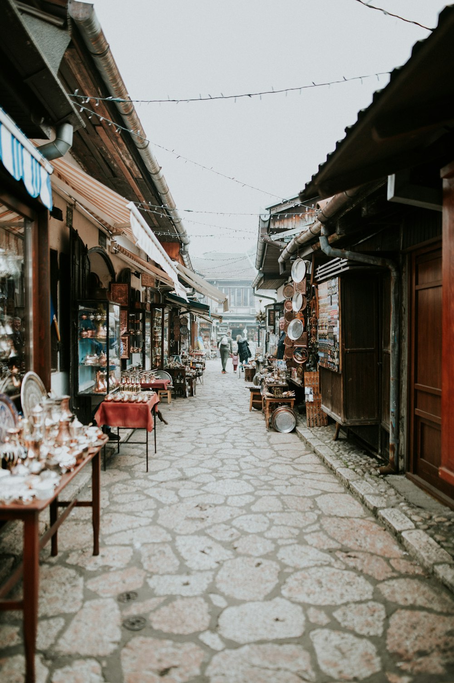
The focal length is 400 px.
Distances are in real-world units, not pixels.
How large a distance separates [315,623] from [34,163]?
4615 mm

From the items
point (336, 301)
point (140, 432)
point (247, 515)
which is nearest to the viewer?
point (247, 515)

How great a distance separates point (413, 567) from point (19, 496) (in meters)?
3.61

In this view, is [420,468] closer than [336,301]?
Yes

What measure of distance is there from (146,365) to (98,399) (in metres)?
6.88

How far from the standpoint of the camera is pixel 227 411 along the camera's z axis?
1219 cm

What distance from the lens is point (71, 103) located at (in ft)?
14.0

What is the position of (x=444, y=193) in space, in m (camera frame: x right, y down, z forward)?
(1.77, -1.20, 3.23)

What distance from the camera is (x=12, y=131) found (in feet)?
10.3

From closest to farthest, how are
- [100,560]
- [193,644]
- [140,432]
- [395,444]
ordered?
[193,644] < [100,560] < [395,444] < [140,432]

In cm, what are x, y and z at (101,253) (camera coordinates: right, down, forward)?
(-281, -196, 885)

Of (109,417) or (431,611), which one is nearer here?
(431,611)

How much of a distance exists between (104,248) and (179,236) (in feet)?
17.8

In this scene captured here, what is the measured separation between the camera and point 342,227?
6.61m

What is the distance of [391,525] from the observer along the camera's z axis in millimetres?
4520

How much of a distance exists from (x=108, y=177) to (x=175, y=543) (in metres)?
7.20

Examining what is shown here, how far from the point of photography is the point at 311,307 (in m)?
9.49

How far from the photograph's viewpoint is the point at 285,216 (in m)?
14.2

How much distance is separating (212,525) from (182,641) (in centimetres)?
187

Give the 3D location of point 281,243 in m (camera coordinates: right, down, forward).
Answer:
(1.60, -2.87, 11.63)

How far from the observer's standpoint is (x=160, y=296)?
17250mm

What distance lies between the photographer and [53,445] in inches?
130
